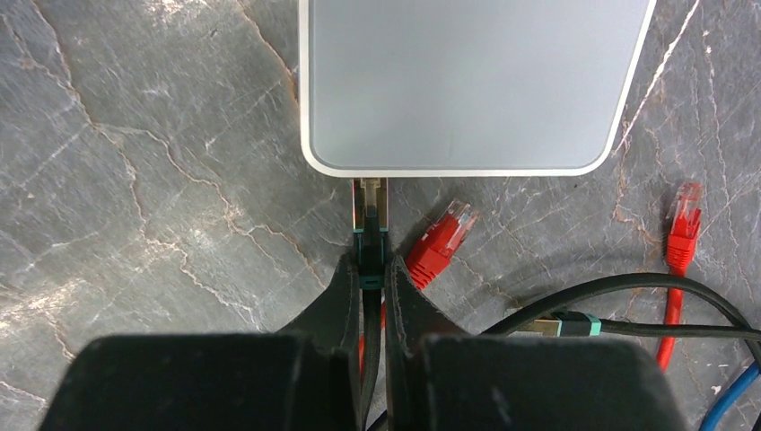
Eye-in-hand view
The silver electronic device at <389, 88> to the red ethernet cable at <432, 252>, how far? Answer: 6.7 cm
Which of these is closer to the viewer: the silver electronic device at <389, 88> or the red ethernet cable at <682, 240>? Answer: the silver electronic device
